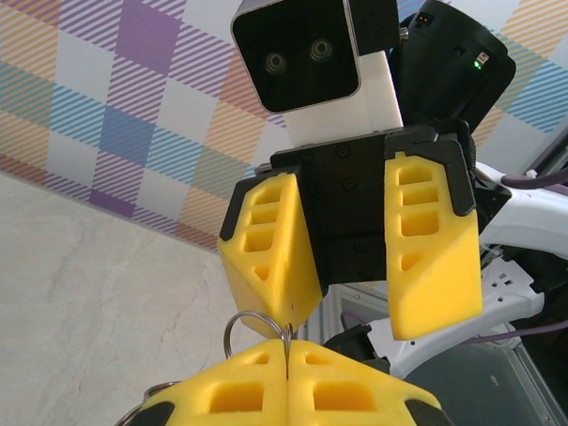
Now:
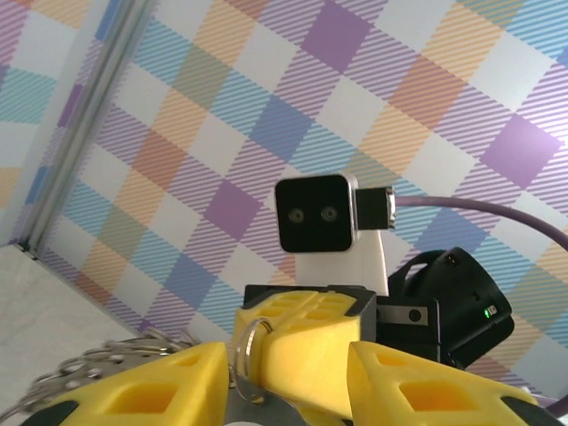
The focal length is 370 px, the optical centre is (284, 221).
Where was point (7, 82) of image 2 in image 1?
out of view
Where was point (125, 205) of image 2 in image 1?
[15, 58]
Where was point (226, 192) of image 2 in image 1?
[133, 14]
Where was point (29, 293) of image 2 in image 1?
out of view
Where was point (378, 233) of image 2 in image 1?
moved
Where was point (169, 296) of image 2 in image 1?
[110, 159]
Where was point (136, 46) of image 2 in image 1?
out of view
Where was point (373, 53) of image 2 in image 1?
out of view
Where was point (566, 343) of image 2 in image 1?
[527, 119]
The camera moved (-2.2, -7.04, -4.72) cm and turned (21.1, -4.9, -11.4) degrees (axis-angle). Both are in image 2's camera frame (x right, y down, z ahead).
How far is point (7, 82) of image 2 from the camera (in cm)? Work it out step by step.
In image 1: out of view, so can't triangulate
Depth by eye ≈ 54.6 cm
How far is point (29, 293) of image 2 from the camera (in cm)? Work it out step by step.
In image 1: out of view, so can't triangulate
Depth by eye ≈ 64.9 cm
